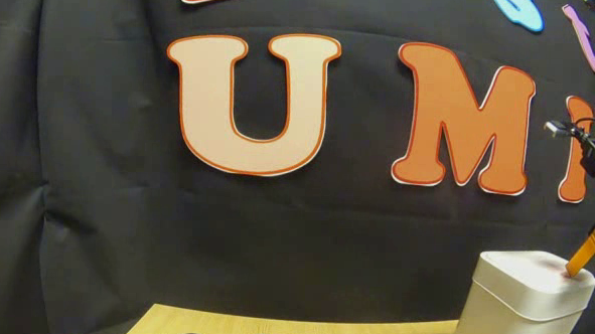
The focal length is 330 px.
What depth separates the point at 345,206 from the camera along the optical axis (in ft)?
2.108

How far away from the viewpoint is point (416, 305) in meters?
0.677

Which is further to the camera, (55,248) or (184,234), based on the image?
(184,234)

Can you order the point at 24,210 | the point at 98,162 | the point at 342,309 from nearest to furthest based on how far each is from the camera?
the point at 24,210
the point at 98,162
the point at 342,309

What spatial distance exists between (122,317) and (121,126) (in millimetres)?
497

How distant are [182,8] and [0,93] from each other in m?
0.438

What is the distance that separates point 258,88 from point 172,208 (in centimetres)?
34.1

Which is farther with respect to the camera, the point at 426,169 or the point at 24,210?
the point at 426,169

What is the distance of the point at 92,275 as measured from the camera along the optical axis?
532 millimetres

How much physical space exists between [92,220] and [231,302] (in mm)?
369

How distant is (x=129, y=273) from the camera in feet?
1.931

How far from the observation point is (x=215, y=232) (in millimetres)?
642

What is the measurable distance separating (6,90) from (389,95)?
0.737 m

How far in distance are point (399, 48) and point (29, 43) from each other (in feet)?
2.478

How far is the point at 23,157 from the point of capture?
0.427 meters

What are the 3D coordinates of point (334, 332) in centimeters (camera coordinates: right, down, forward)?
(11.3, 39.9, 63.2)

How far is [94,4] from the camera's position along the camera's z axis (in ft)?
1.752

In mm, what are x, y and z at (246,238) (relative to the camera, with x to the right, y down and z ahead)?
(-102, 168, 642)

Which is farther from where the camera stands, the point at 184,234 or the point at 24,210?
the point at 184,234

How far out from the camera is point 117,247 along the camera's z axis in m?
0.569

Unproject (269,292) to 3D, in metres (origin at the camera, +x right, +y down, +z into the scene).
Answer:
(-0.047, 0.305, 0.653)

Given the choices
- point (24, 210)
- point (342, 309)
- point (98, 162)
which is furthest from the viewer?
point (342, 309)

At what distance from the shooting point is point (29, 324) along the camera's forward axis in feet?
1.258
